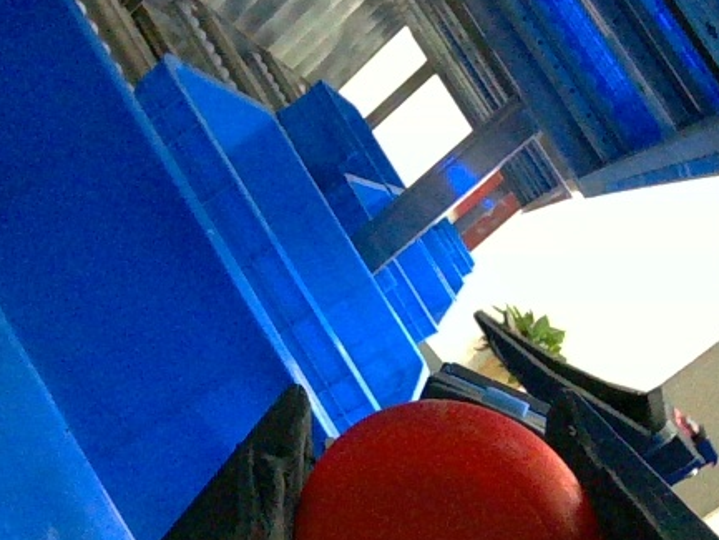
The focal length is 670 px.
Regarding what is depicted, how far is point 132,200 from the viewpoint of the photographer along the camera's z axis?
1.405 feet

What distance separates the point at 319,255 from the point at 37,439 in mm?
555

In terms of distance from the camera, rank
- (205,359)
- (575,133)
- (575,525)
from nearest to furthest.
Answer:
(575,525) → (205,359) → (575,133)

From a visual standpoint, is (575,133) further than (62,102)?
Yes

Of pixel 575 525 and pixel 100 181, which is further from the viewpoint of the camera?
pixel 100 181

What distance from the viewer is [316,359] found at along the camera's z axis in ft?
2.018

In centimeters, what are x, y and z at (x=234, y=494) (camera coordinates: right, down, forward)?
(-1.4, 2.5, 7.4)

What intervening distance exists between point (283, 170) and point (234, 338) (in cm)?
54.6

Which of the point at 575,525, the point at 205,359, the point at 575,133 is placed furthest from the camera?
the point at 575,133

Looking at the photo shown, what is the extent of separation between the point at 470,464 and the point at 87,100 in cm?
41.8

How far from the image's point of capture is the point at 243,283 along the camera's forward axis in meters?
0.431

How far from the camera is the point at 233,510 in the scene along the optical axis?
72 mm

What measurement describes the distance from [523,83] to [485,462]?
3.063 feet

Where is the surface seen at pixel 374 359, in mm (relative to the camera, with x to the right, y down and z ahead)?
(21, 126, 937)

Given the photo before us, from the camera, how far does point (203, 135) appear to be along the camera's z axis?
2.045 ft

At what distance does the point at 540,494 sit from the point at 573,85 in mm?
873

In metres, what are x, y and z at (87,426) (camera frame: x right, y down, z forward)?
(-0.183, 0.105, 0.445)

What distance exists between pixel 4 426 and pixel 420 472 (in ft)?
1.355

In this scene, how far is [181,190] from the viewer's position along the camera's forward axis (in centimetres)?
42.7

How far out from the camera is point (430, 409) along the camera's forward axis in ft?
0.277

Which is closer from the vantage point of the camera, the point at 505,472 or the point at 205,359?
the point at 505,472

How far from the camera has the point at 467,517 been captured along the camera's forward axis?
76mm

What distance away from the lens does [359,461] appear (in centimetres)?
8.0
